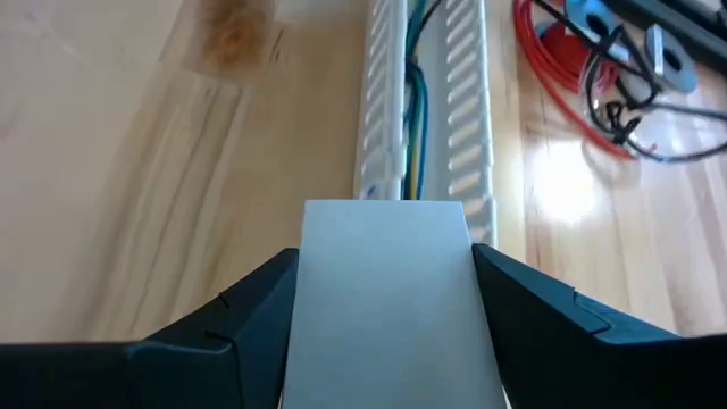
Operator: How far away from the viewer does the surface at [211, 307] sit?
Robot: About 6.7 centimetres.
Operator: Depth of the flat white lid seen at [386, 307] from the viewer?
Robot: Depth: 9.2 centimetres.
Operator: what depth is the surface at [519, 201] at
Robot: Close to 24.4 centimetres.
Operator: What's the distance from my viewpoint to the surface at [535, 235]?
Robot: Around 24.3 centimetres.
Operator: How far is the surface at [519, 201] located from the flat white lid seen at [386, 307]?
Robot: Somewhere around 18.3 centimetres.
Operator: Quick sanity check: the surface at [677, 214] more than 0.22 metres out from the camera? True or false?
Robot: true
